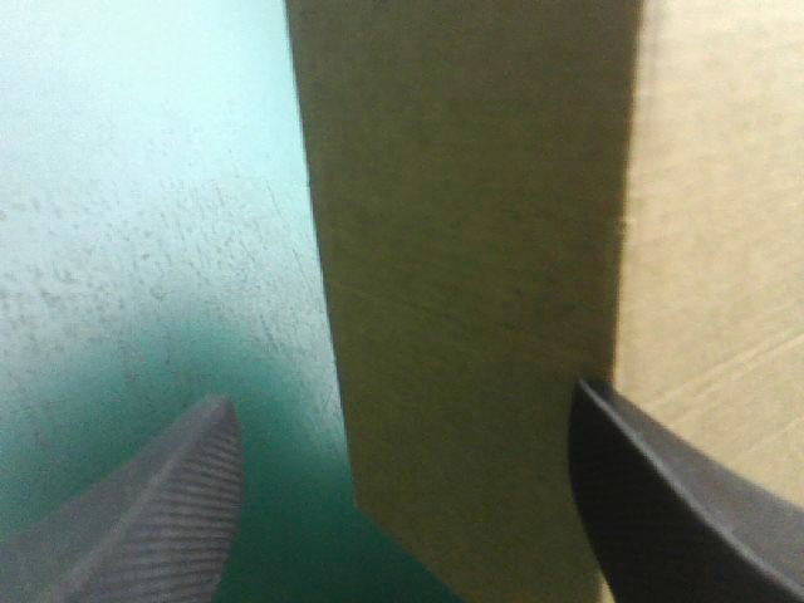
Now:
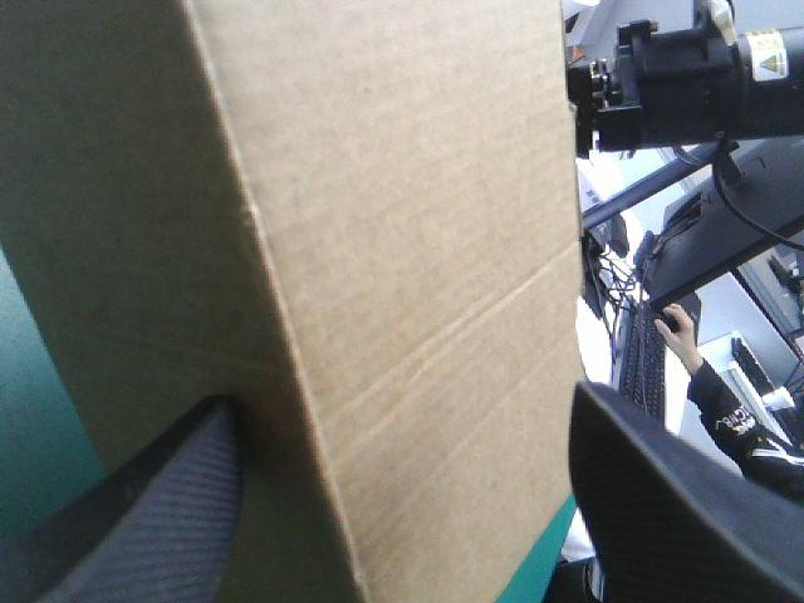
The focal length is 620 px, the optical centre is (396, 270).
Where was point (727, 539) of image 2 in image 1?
on the gripper
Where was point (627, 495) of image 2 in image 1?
on the gripper
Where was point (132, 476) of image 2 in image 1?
on the gripper
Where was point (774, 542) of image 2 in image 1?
on the gripper
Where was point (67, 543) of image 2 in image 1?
on the gripper
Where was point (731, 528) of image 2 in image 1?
on the gripper
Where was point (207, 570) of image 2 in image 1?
on the gripper
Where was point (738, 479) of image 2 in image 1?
on the gripper
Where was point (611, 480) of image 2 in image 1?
on the gripper
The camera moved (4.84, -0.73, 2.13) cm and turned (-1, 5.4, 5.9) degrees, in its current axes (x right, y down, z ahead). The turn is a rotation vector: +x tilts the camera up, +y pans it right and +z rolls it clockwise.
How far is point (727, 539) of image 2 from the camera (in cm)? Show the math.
In image 1: it moves with the camera, so can't triangulate
Estimated depth ≈ 6.8 cm
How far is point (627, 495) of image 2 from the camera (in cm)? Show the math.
In image 1: it moves with the camera, so can't triangulate
Estimated depth ≈ 9.3 cm
